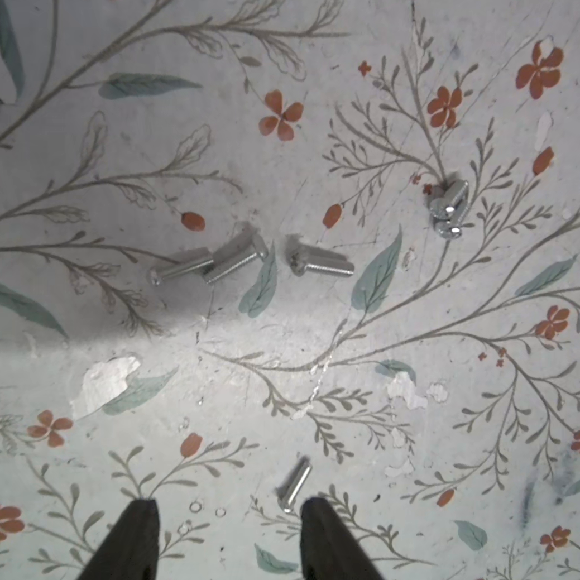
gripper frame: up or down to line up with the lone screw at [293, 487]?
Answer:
Move the gripper down.
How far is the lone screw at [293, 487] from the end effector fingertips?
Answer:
About 7.7 cm straight-line.
